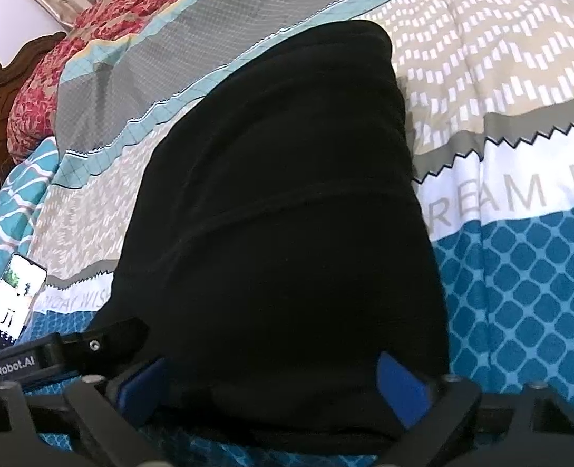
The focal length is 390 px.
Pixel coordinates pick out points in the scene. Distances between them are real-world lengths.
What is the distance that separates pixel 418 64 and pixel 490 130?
113 mm

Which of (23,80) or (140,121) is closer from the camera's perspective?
(140,121)

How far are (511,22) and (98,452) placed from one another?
11.92 inches

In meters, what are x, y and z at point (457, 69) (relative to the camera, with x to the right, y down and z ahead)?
(0.112, -0.109, 0.229)

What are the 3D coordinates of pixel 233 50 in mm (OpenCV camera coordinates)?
(-82, -291, 577)

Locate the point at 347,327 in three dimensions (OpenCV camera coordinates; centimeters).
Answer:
(2.1, 3.2, 13.1)

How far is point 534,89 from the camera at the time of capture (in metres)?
0.17

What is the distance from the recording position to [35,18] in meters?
1.20

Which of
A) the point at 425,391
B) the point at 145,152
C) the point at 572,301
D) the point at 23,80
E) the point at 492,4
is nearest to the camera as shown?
the point at 425,391

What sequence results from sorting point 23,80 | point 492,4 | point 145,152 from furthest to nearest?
1. point 23,80
2. point 145,152
3. point 492,4

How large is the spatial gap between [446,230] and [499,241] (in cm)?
2.6

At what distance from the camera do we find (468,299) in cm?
14.2

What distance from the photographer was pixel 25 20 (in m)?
1.17

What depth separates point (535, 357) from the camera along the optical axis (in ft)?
0.38

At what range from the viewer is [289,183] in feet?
0.56

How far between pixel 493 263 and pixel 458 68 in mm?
150

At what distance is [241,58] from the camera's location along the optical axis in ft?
1.77

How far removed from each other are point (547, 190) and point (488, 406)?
114 millimetres

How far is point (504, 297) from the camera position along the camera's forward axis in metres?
0.14

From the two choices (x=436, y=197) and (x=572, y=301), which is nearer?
(x=572, y=301)

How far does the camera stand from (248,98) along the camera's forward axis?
0.671 feet

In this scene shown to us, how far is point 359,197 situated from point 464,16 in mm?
212
